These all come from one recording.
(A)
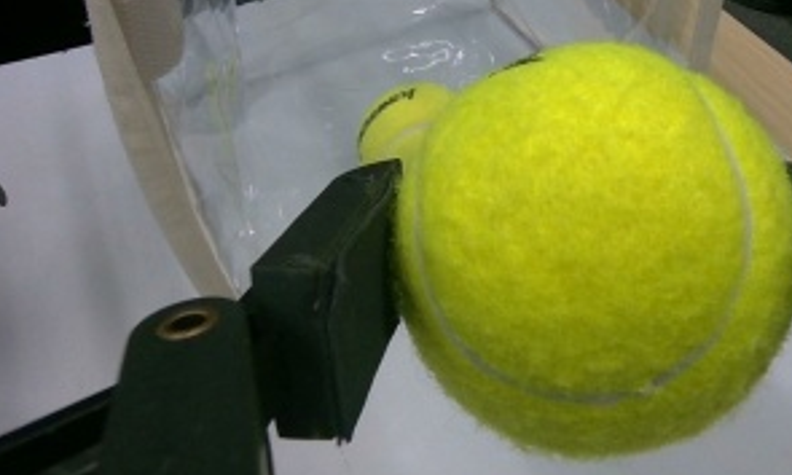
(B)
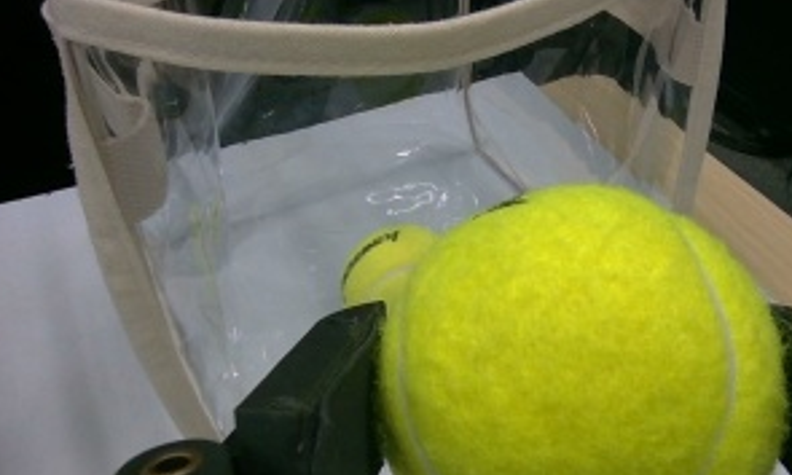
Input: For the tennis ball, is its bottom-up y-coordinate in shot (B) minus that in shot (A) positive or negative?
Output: negative
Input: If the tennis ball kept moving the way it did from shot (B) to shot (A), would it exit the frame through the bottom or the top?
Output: the top
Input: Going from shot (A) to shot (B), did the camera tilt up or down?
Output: up
